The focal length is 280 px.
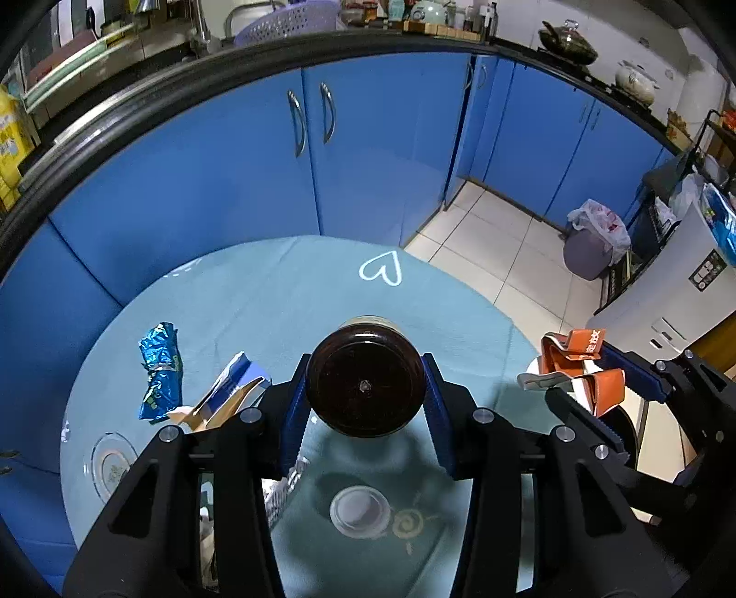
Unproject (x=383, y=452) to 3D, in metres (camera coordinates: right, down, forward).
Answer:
(0.012, 0.113, 0.183)

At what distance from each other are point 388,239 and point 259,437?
2.865 feet

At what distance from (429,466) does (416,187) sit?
849 millimetres

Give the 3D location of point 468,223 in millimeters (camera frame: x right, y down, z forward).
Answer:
(458, -327, 1204)

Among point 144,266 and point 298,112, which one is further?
point 298,112

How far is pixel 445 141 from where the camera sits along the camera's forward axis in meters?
0.86

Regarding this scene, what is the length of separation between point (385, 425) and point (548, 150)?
54.38 inches

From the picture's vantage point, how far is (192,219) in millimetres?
304

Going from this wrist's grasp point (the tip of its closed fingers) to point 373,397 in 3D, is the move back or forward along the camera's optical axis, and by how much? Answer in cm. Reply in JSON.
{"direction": "back", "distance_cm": 3.7}

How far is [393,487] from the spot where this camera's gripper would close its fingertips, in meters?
0.11

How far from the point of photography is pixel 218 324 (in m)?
0.24

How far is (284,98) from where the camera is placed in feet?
1.01

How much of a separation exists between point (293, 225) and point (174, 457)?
1.557 ft

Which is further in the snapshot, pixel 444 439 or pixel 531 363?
pixel 531 363

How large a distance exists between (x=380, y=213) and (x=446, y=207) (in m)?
0.61

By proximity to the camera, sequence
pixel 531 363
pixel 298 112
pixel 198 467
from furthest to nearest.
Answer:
pixel 298 112
pixel 531 363
pixel 198 467

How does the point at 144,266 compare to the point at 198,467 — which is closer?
the point at 198,467

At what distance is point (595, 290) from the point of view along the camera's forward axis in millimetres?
1022

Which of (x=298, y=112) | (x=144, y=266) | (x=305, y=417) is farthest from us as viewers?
(x=298, y=112)

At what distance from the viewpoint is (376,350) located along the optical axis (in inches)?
3.63

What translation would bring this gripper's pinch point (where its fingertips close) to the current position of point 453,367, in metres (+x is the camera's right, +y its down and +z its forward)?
(0.071, 0.024, 0.091)

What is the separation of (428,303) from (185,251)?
0.31 meters

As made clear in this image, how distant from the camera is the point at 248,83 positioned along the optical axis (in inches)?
9.85

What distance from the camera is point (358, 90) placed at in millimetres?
407

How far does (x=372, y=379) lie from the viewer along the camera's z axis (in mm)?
93

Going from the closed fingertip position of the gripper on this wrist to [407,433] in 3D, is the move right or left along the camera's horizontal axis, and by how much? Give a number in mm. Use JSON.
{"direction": "right", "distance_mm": 30}

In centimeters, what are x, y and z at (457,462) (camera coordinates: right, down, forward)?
(2.3, 4.3, 6.2)
